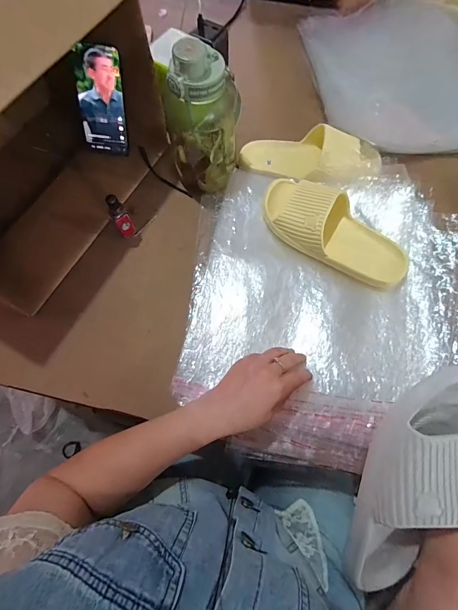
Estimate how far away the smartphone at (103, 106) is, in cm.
51.7
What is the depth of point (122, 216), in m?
0.50
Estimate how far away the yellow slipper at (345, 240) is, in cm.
49.2
